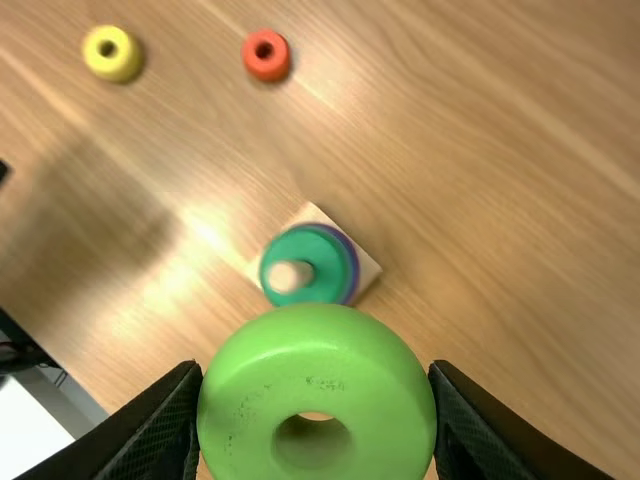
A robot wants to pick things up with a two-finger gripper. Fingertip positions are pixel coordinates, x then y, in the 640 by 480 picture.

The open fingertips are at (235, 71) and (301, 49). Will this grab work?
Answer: Yes

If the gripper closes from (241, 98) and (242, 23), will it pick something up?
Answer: No

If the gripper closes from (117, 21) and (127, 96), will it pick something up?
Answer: Yes

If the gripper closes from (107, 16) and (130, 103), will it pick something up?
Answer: Yes

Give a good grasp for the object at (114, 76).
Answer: [[93, 86], [143, 33]]

